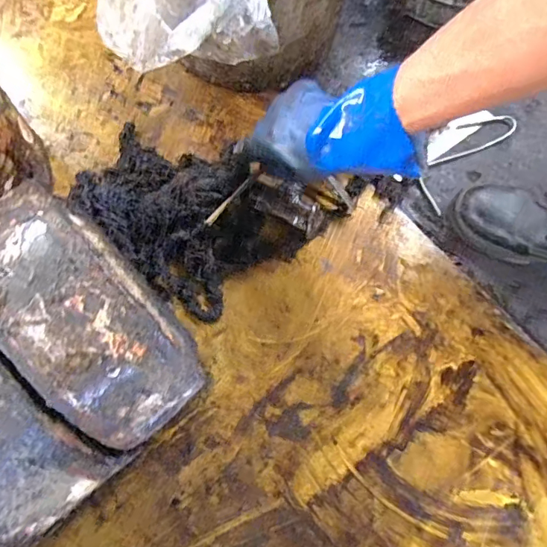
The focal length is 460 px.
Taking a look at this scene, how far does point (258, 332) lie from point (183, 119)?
340 mm

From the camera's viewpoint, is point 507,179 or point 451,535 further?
point 507,179

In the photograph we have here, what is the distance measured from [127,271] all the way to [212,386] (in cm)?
25.0

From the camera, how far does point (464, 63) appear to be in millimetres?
354

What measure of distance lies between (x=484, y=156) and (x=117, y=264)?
1.854ft

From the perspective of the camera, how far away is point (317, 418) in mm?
564

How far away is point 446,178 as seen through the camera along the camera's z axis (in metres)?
0.666

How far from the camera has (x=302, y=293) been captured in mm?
611

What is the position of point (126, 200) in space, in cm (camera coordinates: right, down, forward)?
(-18.9, -9.3, 59.4)

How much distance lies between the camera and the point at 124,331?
344 mm

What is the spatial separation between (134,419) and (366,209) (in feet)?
1.367

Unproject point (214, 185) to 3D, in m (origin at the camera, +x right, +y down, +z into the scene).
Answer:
(-0.074, -0.111, 0.580)

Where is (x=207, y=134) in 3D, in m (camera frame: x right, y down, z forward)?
(-0.097, -0.204, 0.676)

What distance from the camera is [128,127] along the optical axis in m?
0.670

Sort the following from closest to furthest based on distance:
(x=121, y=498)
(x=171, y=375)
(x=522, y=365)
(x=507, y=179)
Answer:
(x=171, y=375) < (x=121, y=498) < (x=522, y=365) < (x=507, y=179)

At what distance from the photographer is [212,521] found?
52.6 centimetres

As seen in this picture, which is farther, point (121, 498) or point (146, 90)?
point (146, 90)

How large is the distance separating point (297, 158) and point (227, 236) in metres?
0.150

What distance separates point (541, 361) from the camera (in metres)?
0.592

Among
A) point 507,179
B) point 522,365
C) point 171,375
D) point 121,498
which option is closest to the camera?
point 171,375

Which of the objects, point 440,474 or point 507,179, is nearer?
point 440,474

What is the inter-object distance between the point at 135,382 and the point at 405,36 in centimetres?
69.0

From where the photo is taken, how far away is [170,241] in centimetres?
58.8
